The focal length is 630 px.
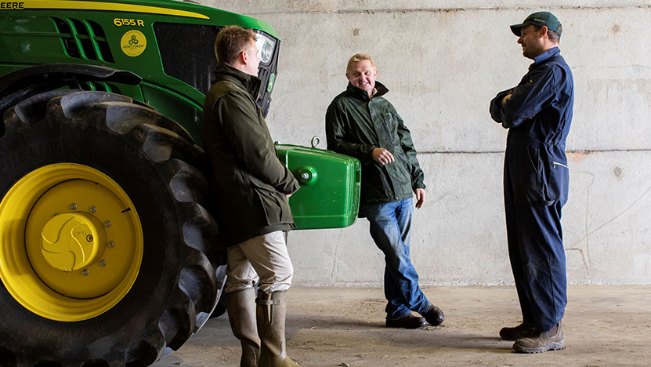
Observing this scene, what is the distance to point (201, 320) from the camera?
9.42 feet

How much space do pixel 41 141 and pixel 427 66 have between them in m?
3.49

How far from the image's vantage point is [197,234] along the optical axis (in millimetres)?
2746

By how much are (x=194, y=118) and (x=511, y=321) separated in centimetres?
243

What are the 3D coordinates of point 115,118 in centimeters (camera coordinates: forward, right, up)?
(283, -94, 29)

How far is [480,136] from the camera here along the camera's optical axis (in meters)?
5.42

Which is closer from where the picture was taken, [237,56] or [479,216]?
[237,56]

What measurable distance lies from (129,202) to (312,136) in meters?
2.81

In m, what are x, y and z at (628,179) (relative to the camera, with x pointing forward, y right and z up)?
(5.32, 2.60, 0.04)

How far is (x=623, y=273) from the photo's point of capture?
17.6 ft

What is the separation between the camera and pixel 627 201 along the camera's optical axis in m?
5.33

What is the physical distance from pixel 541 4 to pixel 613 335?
117 inches

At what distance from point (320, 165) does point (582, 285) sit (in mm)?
3227

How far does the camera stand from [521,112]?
10.8ft

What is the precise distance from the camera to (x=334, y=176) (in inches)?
127

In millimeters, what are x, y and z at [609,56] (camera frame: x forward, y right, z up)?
(5336, 2443, 1094)

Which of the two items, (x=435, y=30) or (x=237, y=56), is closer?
(x=237, y=56)

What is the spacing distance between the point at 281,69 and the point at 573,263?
3070 mm

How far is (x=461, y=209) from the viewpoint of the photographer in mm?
5426

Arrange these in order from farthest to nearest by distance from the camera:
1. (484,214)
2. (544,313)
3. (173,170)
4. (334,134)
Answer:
(484,214), (334,134), (544,313), (173,170)

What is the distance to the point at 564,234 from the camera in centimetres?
534

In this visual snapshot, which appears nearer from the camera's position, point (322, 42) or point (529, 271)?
point (529, 271)

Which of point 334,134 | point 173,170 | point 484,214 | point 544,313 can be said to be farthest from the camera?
point 484,214
